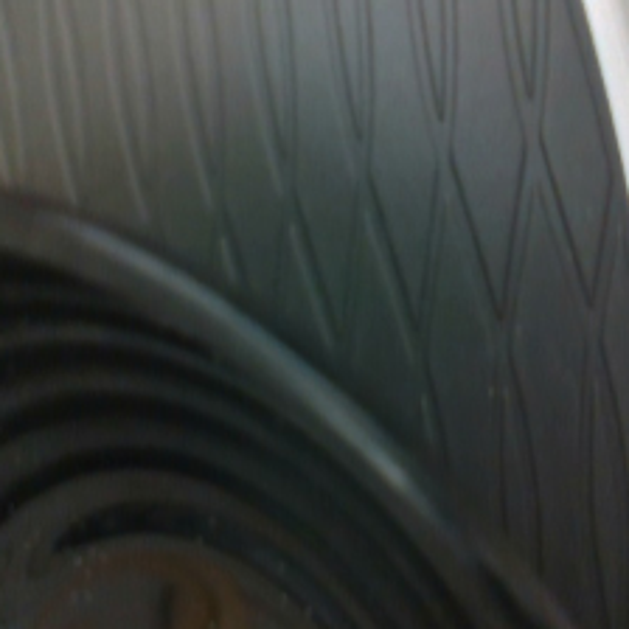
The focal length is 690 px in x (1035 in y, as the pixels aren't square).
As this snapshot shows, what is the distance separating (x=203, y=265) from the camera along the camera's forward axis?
9.3 centimetres

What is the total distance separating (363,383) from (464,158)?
0.076 feet

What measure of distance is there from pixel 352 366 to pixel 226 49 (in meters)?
0.032

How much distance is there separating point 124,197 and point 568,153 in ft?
0.187

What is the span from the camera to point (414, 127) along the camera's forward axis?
0.083m

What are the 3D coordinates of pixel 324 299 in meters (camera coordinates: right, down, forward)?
(0.000, -0.001, 0.089)

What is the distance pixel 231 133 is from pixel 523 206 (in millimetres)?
37

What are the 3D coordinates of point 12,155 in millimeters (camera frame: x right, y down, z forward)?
(-44, -15, 98)

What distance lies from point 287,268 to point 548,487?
3.7 cm

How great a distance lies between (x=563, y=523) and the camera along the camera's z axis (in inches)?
3.32

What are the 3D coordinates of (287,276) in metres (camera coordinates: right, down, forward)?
(-0.005, -0.003, 0.090)

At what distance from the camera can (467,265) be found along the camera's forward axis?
8.5 cm

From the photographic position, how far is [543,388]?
0.277ft

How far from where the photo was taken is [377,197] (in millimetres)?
86

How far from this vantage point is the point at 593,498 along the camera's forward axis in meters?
0.083

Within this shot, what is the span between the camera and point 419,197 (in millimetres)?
85

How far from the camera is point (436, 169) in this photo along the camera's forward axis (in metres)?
0.083

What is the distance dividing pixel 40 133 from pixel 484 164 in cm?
6.0
